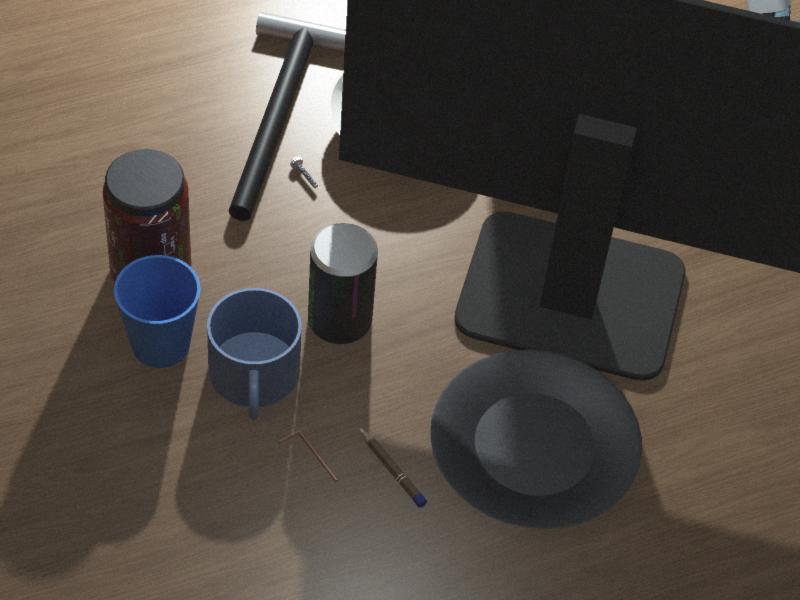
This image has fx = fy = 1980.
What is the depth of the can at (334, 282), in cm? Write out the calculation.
Physical span ≈ 6.5 cm
Opposite edges: (309, 282), (374, 284)
Span in the image = sqrt((374 - 309)^2 + (284 - 282)^2) = 65 px
Depth = focal length * physical span / span in the image = 1980 * 6.5 / 65 = 198.0 cm
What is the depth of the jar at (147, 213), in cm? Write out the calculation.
Physical span ≈ 10.4 cm
Opposite edges: (141, 149), (151, 254)
Span in the image = sqrt((151 - 141)^2 + (254 - 149)^2) = 105 px
Depth = focal length * physical span / span in the image = 1980 * 10.4 / 105 = 196.1 cm
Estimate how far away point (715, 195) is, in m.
1.882
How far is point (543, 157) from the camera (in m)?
1.905
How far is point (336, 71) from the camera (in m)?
2.238
